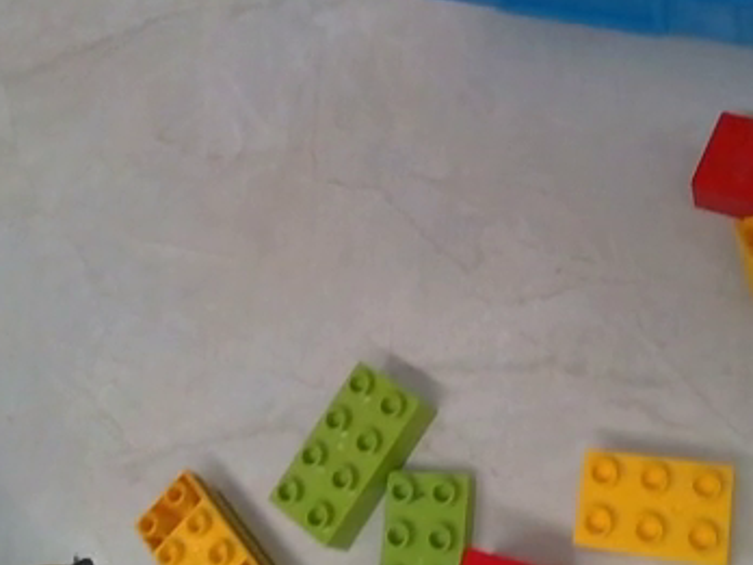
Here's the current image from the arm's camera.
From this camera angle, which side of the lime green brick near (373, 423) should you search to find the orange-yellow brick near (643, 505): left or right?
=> right
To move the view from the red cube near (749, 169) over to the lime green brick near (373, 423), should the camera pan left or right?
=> left
